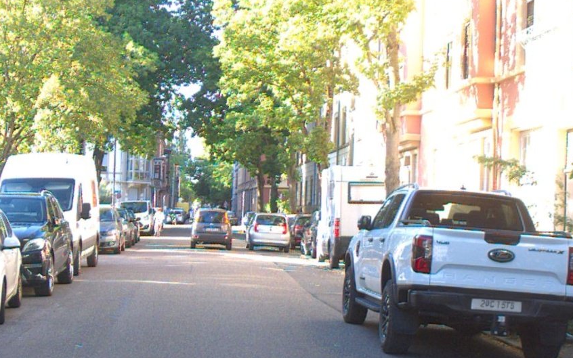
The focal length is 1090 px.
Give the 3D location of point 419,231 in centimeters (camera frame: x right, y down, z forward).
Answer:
(137, 52, 1143)

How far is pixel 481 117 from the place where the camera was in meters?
30.2

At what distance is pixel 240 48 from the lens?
41282mm

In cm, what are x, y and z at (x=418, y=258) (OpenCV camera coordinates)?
(133, 77, 1107)

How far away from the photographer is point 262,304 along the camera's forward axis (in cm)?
1750

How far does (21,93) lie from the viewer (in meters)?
39.5

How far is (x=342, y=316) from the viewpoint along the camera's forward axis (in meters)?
16.0

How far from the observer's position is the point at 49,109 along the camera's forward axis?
3894 centimetres

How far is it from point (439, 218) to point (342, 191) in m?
18.0

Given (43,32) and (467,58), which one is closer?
(467,58)

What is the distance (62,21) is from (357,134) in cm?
1844

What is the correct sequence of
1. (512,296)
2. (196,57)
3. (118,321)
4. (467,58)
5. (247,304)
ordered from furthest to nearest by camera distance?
(196,57) > (467,58) > (247,304) > (118,321) > (512,296)

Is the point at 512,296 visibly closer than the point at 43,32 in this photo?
Yes

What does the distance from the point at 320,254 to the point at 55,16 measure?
13.3 meters

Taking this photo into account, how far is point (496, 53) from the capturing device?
30.0 m

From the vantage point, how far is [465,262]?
11.3 meters

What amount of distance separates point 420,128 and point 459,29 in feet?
26.1

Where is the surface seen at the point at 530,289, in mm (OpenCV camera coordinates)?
(2510, 1092, 11402)

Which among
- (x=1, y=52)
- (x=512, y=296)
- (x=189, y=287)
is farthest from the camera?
(x=1, y=52)

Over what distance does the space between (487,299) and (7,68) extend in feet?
105

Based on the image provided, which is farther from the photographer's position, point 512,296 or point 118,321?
point 118,321

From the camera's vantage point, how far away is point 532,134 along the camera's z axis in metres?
28.0

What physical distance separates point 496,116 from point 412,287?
749 inches
